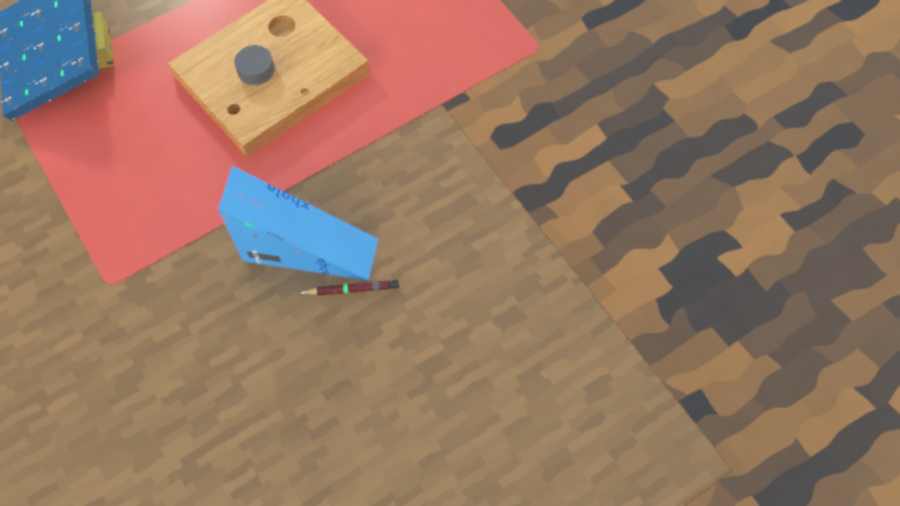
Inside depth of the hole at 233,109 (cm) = 1.8
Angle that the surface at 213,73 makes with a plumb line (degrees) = 90
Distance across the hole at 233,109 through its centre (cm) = 1.6
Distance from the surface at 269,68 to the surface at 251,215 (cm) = 23.6
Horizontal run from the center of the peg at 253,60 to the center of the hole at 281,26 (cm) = 7.3
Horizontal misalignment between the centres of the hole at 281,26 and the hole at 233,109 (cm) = 13.4
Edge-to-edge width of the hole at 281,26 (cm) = 3.4
